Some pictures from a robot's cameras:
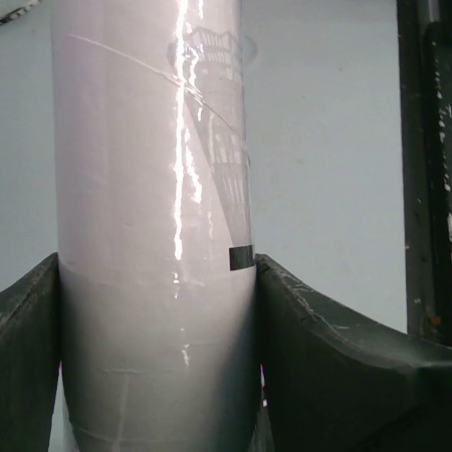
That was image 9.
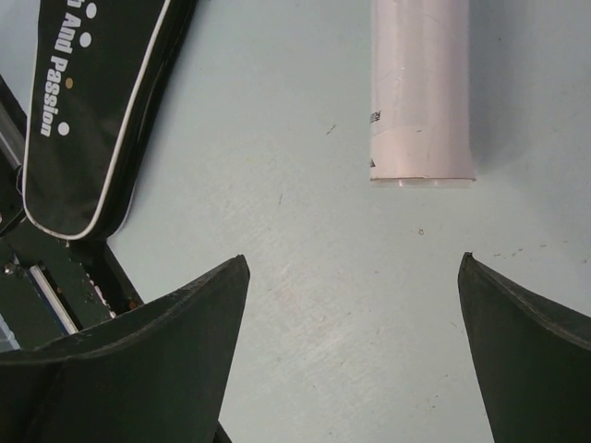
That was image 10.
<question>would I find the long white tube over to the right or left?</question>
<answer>right</answer>
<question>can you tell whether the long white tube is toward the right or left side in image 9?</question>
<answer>left</answer>
